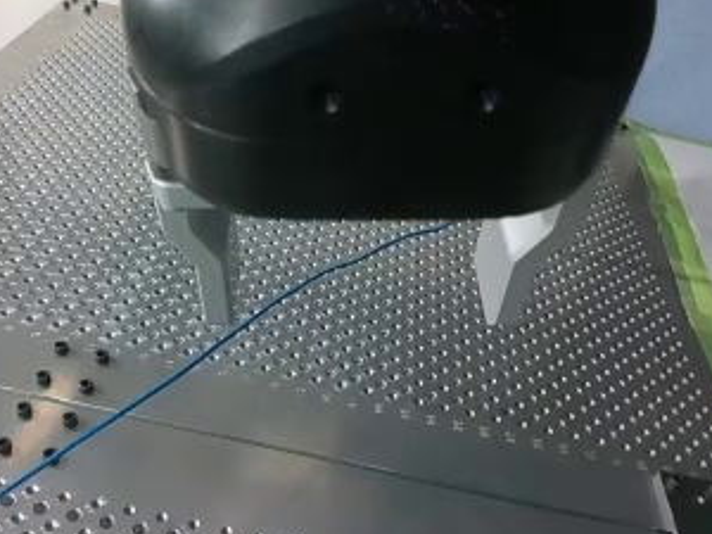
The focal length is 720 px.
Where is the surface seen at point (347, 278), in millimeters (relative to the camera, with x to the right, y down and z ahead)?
(-8, 11, 650)

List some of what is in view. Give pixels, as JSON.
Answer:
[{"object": "cable", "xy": [183, 369]}]

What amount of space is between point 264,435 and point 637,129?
2.620 ft

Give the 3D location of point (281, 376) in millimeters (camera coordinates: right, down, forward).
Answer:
(-56, 82, 538)

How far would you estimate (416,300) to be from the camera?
0.65m

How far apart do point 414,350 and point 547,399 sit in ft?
0.36

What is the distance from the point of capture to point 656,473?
1.795 feet

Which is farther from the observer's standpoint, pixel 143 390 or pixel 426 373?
pixel 426 373

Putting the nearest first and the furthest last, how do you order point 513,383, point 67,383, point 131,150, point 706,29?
1. point 67,383
2. point 513,383
3. point 131,150
4. point 706,29

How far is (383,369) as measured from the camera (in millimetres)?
572

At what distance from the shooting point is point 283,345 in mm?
567

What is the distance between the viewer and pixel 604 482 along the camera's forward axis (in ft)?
1.73

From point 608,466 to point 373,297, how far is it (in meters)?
0.23

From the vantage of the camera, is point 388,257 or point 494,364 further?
point 388,257

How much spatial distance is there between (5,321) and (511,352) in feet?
1.33

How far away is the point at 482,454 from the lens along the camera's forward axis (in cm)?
52.4

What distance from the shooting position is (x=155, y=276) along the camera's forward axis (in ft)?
1.95

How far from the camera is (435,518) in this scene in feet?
1.55
